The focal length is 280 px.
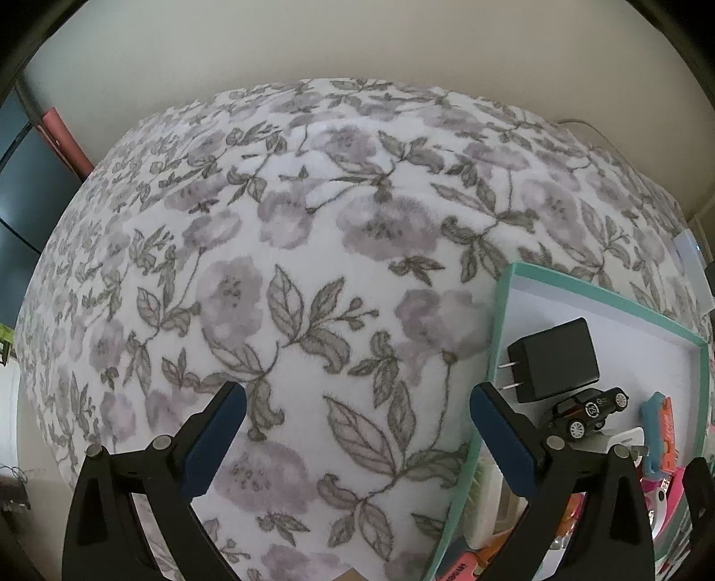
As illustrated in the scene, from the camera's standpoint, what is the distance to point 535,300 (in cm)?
16.4

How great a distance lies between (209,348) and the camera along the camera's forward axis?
18.0 cm

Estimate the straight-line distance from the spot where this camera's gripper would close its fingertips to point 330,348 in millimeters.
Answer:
45

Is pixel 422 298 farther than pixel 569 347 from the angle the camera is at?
Yes

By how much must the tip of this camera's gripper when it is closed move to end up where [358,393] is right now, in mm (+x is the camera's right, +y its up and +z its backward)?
(2, -17, -29)

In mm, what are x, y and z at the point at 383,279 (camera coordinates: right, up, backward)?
(19, 19, -185)

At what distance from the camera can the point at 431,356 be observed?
163mm

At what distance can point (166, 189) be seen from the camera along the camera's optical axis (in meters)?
0.26

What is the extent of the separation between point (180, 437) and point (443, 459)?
13.9 cm

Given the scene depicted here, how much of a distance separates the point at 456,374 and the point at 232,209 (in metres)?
0.23

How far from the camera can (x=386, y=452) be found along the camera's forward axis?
14.5cm

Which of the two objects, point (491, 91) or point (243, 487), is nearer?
point (243, 487)

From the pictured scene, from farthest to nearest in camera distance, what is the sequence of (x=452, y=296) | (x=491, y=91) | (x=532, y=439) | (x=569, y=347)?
(x=491, y=91)
(x=452, y=296)
(x=569, y=347)
(x=532, y=439)

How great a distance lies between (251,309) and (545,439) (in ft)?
0.62

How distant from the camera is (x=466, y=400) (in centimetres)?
15.0

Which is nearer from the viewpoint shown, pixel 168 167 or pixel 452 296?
pixel 452 296

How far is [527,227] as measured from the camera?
0.19 m

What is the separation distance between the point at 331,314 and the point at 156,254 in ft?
0.66

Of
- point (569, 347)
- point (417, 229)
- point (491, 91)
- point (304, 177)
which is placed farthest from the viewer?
point (491, 91)

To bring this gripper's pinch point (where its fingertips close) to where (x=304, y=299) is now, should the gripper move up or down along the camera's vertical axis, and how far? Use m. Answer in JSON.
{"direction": "up", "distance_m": 0.040}

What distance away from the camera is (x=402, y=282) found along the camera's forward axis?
18.3 centimetres

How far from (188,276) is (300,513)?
20.4cm

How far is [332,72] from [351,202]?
33.0 centimetres

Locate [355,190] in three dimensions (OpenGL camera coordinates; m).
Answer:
(-0.001, 0.093, -0.205)

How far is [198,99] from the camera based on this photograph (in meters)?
0.39

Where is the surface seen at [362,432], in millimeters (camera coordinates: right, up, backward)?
(4, -74, -151)

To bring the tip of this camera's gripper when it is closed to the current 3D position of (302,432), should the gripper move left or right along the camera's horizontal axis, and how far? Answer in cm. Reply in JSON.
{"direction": "left", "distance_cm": 3.3}
